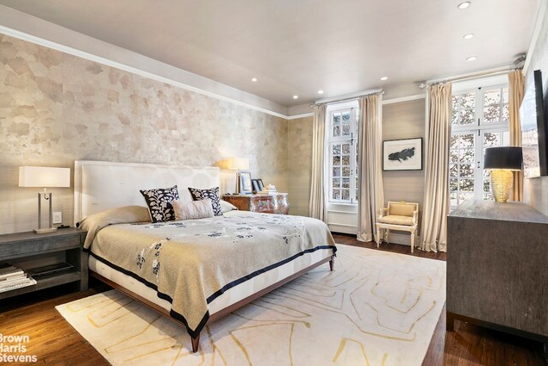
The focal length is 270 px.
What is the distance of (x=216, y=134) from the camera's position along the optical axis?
16.2 ft

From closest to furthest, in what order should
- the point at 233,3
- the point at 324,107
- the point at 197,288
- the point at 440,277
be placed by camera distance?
the point at 197,288 → the point at 233,3 → the point at 440,277 → the point at 324,107

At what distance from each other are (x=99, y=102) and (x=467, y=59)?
509 centimetres

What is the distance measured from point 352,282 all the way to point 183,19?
11.5 ft

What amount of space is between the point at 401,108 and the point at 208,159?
3684 millimetres

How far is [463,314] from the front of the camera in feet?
6.76

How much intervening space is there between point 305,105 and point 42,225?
17.2ft

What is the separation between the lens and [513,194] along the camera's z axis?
3.88 meters

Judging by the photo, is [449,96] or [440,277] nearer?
[440,277]

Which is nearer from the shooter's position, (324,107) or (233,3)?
(233,3)

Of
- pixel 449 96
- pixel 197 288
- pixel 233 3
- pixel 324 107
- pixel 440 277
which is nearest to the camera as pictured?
pixel 197 288

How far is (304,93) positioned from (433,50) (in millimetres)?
2472

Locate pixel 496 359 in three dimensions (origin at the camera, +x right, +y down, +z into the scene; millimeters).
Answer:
(1479, 1173, 1817)

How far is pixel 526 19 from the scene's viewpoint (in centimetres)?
294

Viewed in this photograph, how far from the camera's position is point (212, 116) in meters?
4.86

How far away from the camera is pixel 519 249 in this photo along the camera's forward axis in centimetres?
187

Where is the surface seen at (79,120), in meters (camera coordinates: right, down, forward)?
(-2.34, -0.75, 3.30)

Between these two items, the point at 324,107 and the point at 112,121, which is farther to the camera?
the point at 324,107

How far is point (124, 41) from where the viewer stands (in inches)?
138

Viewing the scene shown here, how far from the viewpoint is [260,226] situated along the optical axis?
300 centimetres

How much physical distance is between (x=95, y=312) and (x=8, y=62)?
268 centimetres

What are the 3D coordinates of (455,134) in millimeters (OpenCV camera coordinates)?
(3196, -851, 4820)

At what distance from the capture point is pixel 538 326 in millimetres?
1801
